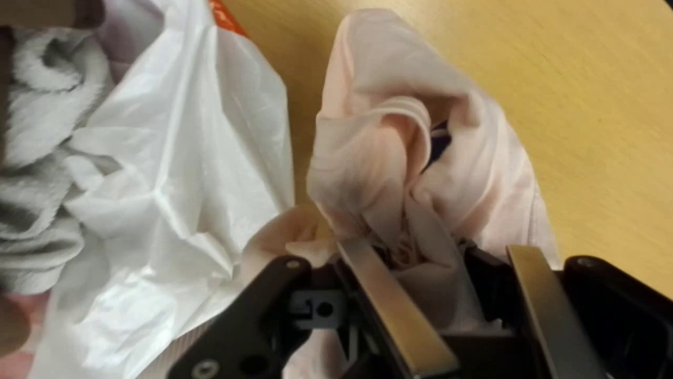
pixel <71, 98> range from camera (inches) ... 8
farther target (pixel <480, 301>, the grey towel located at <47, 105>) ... grey towel located at <47, 105>
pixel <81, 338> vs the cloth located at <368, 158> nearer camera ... cloth located at <368, 158>
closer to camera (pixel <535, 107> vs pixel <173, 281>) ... pixel <173, 281>
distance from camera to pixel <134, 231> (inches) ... 9
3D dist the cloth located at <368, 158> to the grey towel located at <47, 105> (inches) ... 7
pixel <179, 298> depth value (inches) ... 9
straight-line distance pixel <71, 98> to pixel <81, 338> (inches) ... 6
